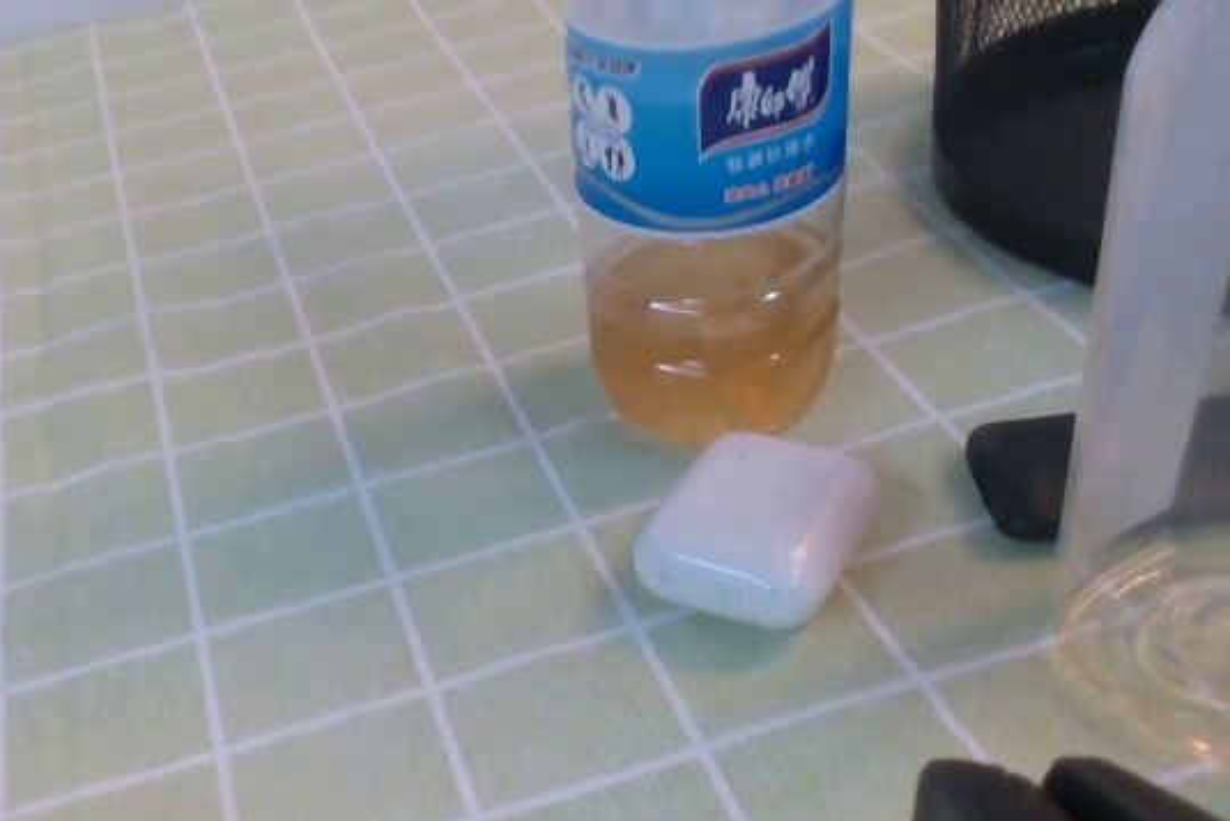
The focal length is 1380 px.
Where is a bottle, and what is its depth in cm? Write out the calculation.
Pixel: (706, 102)
Opposite edges: (582, 221), (840, 221)
Apparent size = 840 - 582 = 258 px
Actual size ~ 6.0 cm
Depth = focal length * actual size / apparent size = 1380 * 6.0 / 258 = 32.1 cm
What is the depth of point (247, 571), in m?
0.35
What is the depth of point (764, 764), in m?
0.28
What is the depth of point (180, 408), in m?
0.41
